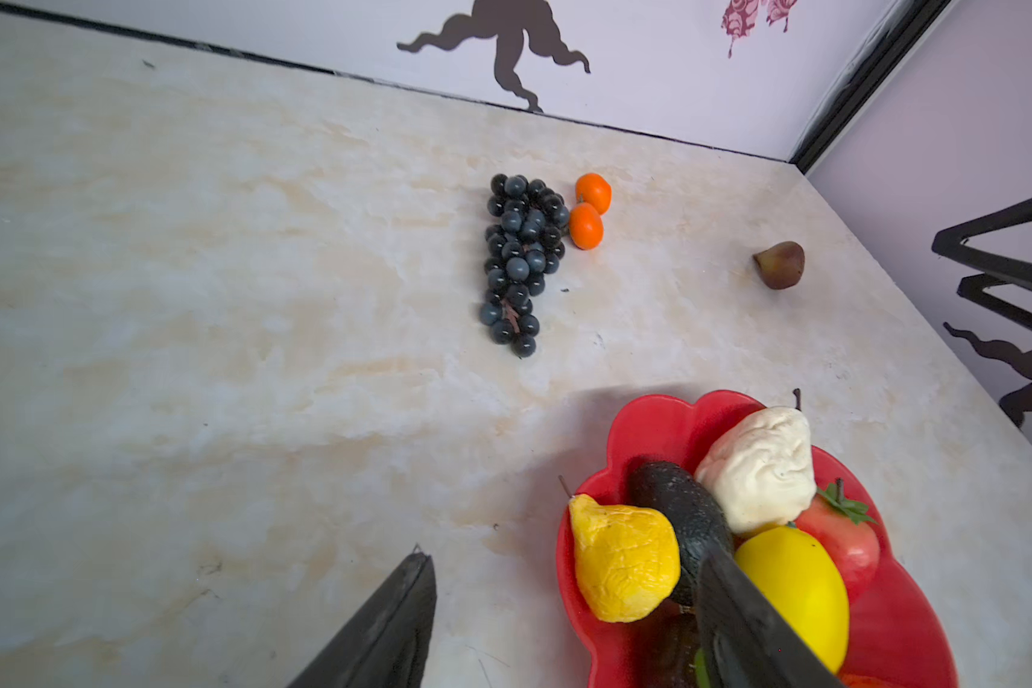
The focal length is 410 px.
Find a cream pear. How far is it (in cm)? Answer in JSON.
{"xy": [759, 462], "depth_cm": 25.9}
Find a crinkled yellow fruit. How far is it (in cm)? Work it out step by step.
Location: (623, 565)
Edges: (574, 561), (678, 550)
Size in the image = sqrt((678 - 574)**2 + (561 - 550)**2) = 105 px
True size ~ 5.3 cm
Distance = focal length * true size / size in the image = 410 * 5.3 / 105 = 20.7 cm
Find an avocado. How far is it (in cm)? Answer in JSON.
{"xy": [677, 501], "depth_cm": 24.4}
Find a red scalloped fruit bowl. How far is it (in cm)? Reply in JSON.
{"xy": [903, 625], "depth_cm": 26.6}
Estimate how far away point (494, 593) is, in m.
0.233
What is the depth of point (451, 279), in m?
0.345
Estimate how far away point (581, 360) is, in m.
0.345
